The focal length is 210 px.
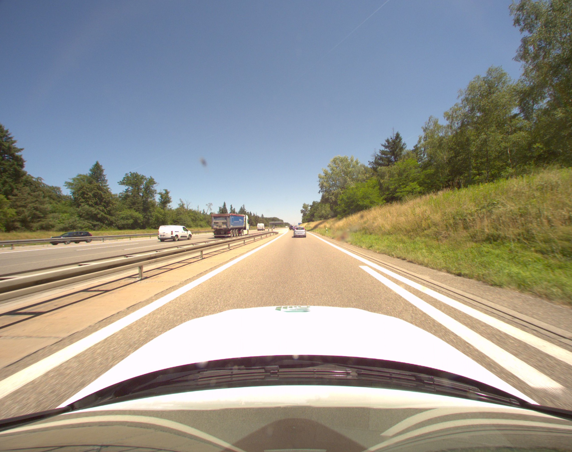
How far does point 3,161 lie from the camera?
49.9m

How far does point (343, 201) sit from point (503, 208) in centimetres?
3771

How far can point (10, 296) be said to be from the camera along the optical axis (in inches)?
130

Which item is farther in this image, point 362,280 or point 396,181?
point 396,181

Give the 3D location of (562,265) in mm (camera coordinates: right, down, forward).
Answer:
(6232, 910, 4895)

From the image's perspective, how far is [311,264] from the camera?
824cm

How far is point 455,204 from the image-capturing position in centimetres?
1042

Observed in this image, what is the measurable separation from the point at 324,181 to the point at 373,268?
52547 mm

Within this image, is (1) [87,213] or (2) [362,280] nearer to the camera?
(2) [362,280]

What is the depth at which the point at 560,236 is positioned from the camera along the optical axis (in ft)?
18.2

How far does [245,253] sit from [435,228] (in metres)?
9.84

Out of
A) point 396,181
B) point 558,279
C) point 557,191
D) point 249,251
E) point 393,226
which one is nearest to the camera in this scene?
point 558,279

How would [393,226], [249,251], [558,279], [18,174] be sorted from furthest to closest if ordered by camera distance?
[18,174] → [393,226] → [249,251] → [558,279]

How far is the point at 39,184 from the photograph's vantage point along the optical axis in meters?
61.2

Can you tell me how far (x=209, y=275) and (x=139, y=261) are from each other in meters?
1.93

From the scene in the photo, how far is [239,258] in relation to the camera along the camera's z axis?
33.2 feet

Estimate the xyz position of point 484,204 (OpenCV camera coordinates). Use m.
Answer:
(7.57, -0.79, 8.34)

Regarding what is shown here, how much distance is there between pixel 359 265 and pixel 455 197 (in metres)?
7.30

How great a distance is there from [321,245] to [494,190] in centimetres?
1007

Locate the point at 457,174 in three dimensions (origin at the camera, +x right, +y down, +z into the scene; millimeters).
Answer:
(24613, -7241, 31491)

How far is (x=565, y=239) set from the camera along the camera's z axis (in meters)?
5.46

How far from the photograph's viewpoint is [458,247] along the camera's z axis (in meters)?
7.79

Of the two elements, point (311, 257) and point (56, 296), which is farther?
point (311, 257)
